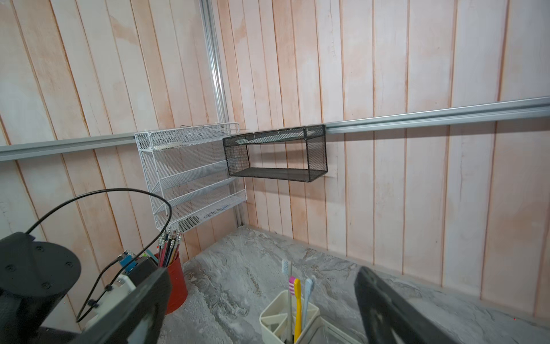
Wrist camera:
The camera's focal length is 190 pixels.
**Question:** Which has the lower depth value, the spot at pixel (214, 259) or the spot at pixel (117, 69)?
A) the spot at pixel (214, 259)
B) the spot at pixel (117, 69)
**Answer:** B) the spot at pixel (117, 69)

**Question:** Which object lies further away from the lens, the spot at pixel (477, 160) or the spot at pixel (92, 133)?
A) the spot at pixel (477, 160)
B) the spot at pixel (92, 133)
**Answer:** B) the spot at pixel (92, 133)

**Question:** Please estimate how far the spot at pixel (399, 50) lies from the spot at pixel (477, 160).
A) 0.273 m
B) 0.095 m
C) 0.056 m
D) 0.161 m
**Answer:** A) 0.273 m

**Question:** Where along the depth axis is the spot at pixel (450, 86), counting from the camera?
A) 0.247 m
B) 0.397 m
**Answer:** B) 0.397 m

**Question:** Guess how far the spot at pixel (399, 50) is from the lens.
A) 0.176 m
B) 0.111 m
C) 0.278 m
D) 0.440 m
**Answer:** D) 0.440 m

